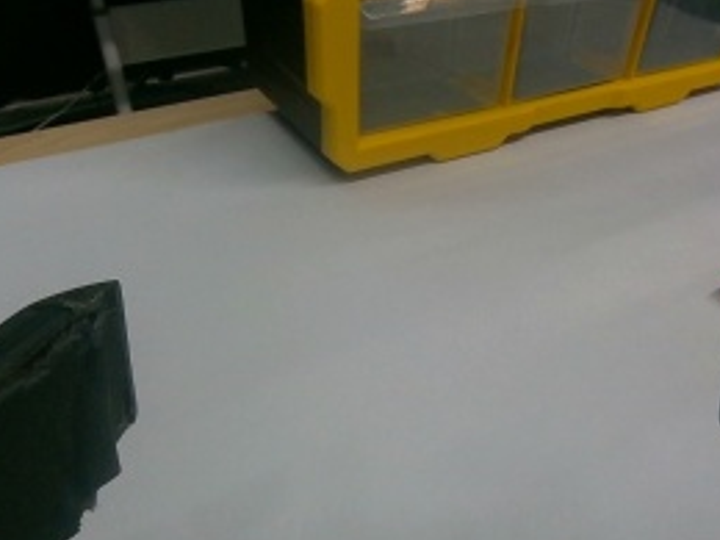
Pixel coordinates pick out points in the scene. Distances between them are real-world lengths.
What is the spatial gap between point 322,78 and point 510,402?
201mm

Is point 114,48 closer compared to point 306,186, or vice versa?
point 306,186

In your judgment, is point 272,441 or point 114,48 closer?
point 272,441

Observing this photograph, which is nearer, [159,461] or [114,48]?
[159,461]

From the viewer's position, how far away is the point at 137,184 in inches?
15.12

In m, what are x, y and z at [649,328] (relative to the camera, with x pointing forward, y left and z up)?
(0.280, -0.137, -0.028)

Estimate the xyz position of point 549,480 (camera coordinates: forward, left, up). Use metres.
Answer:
(0.216, -0.070, -0.077)

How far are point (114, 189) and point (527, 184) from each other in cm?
26.1

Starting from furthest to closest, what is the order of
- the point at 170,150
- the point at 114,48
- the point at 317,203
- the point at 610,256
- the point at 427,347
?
the point at 114,48 > the point at 170,150 > the point at 317,203 > the point at 610,256 > the point at 427,347

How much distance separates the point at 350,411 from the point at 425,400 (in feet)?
0.102

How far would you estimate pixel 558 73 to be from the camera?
429 mm

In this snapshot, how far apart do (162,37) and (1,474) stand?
174.8 centimetres

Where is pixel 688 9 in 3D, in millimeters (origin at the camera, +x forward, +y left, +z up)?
(453, -249, 197)

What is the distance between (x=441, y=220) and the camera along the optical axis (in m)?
0.354

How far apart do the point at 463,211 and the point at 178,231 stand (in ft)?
0.546

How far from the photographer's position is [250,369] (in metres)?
0.260

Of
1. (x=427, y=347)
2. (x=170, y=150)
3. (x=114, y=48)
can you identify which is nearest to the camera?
(x=427, y=347)

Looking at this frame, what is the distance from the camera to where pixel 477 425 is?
0.774 feet

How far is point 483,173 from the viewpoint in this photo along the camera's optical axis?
399 millimetres

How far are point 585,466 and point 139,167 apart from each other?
324 millimetres

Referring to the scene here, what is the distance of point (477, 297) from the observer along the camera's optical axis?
298 mm

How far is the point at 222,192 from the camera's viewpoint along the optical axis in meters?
0.377

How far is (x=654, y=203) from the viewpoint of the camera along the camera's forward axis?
370 mm
